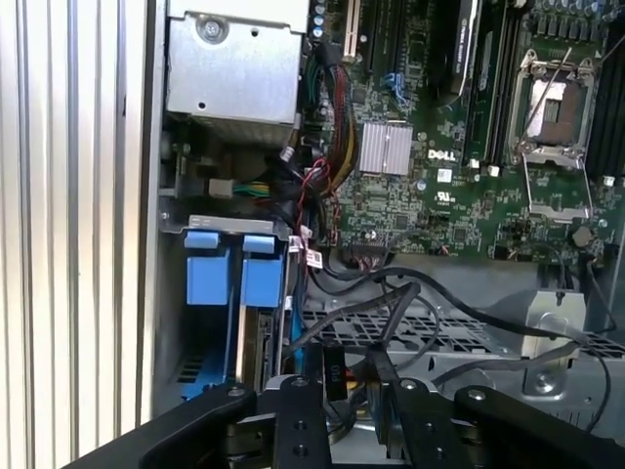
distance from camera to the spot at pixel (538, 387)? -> ~30.3 centimeters
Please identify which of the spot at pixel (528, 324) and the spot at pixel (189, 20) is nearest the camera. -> The spot at pixel (189, 20)
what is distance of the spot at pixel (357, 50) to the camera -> ~32.8 centimeters
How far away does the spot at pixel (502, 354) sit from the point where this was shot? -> ~30.0 centimeters
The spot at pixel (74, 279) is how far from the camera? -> ~34.3 centimeters
